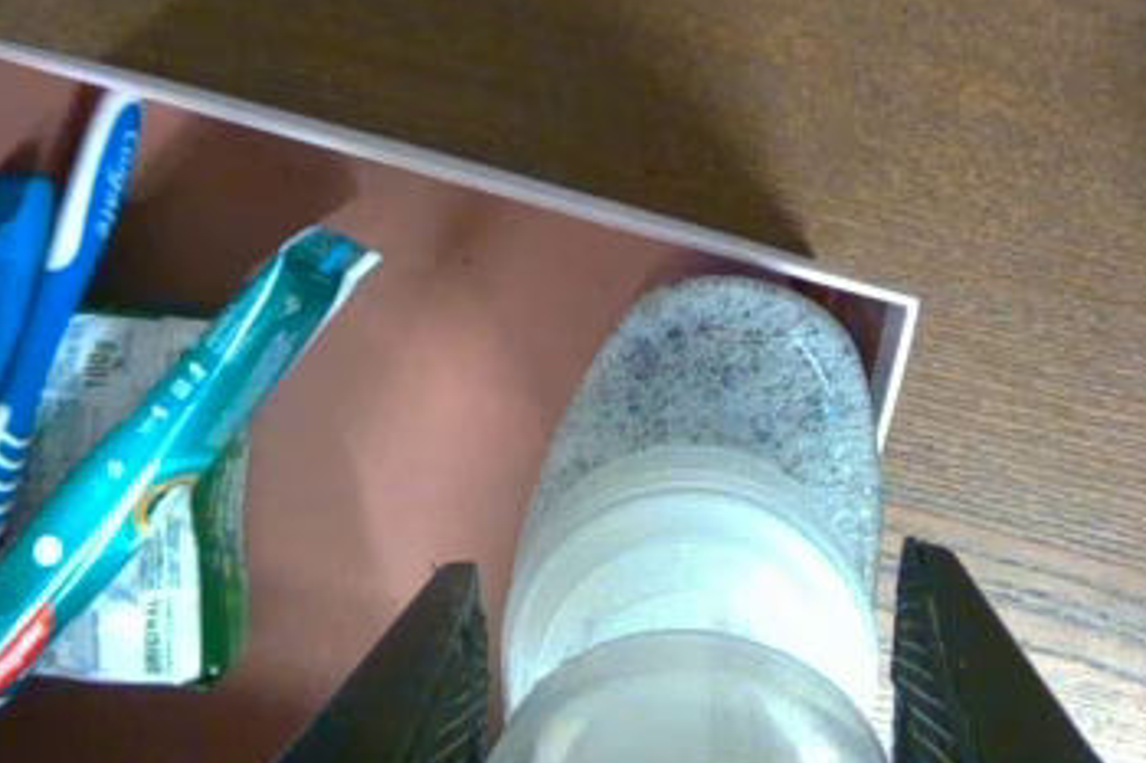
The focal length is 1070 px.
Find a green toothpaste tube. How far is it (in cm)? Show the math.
Location: (155, 460)
Opposite edges: (79, 462), (153, 532)
Size in the image = √((153 − 79)² + (532 − 462)²) = 102 px
Actual size ≈ 2.1 cm
Depth = focal length × actual size / size in the image = 1070 × 2.1 / 102 = 22.0 cm
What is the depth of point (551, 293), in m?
0.270
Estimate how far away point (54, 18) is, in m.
0.266
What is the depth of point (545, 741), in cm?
7.9
